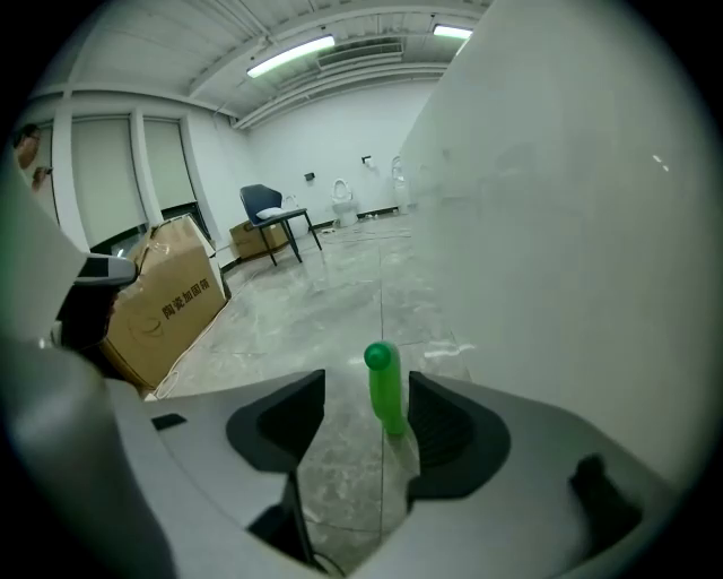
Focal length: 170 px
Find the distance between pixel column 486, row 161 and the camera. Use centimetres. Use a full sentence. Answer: Pixel column 486, row 161 has a depth from the camera of 16.3 centimetres.
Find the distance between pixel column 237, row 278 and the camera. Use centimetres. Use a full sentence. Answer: Pixel column 237, row 278 has a depth from the camera of 157.8 centimetres.
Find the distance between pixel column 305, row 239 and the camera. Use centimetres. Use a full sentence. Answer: Pixel column 305, row 239 has a depth from the camera of 261.4 centimetres.
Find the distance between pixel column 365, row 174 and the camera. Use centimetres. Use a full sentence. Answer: Pixel column 365, row 174 has a depth from the camera of 294.4 centimetres.
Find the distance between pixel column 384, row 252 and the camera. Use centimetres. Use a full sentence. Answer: Pixel column 384, row 252 has a depth from the camera of 116.9 centimetres.
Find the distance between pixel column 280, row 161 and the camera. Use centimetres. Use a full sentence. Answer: Pixel column 280, row 161 has a depth from the camera of 282.5 centimetres.
